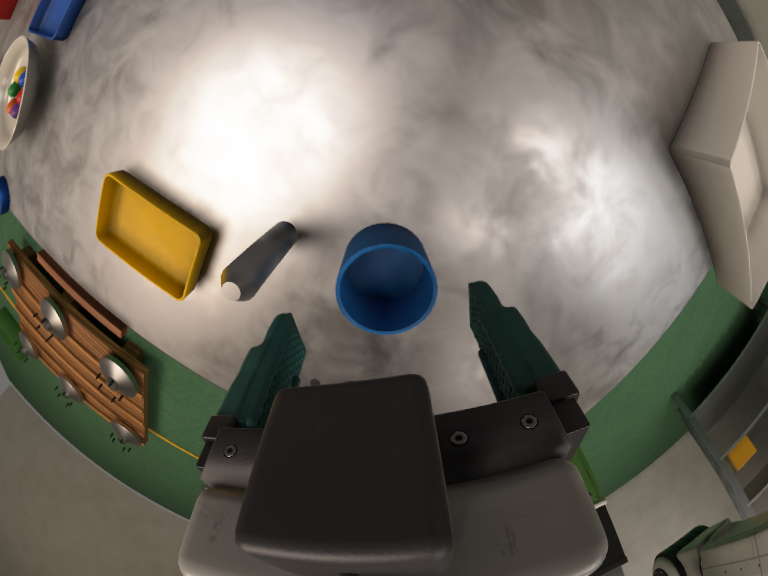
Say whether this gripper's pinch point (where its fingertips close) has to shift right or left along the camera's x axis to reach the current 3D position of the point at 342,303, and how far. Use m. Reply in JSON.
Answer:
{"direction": "left", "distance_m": 0.029}

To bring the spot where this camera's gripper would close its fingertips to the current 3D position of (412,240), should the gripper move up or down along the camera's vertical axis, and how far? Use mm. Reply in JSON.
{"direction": "up", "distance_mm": 52}

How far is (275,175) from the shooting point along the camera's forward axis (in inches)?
8.49

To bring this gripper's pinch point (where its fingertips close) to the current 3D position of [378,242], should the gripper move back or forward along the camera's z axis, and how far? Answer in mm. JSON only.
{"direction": "forward", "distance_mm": 34}

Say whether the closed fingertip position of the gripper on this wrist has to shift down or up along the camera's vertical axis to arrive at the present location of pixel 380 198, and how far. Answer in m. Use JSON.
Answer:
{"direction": "up", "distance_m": 0.089}

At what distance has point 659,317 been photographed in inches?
11.54

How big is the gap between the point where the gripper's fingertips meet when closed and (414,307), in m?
0.080

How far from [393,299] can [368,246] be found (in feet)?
0.272

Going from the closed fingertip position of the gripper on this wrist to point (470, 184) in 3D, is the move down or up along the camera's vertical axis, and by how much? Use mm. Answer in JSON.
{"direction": "up", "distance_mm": 102}

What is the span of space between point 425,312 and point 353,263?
77mm

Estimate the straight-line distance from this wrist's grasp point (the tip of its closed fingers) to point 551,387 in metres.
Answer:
0.098

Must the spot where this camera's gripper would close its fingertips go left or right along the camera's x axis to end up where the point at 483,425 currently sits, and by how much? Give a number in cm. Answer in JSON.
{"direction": "right", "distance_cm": 2.5}

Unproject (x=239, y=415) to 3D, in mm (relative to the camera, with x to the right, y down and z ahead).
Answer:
(-52, 46, 90)

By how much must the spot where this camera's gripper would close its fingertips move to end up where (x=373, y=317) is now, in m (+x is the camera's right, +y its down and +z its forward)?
(-0.007, 0.006, 0.076)

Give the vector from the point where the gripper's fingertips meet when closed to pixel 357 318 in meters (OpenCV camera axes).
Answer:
(-0.019, 0.006, 0.063)

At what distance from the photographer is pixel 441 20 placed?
0.158 metres

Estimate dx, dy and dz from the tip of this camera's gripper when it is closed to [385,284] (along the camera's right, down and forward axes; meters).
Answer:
(0.002, -0.020, 0.101)

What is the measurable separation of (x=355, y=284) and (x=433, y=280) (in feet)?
0.272

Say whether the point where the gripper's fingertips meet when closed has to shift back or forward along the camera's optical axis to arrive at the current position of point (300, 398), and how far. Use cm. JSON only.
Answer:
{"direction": "back", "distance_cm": 10.5}

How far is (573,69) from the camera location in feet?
0.553
